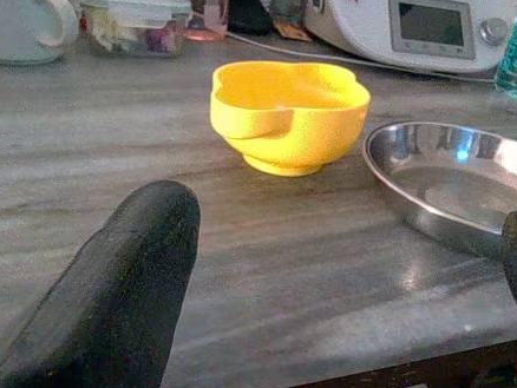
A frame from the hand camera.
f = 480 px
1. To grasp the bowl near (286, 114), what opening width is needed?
Approximately 9.9 centimeters.
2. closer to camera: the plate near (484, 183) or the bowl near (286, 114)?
The bowl sits closer.
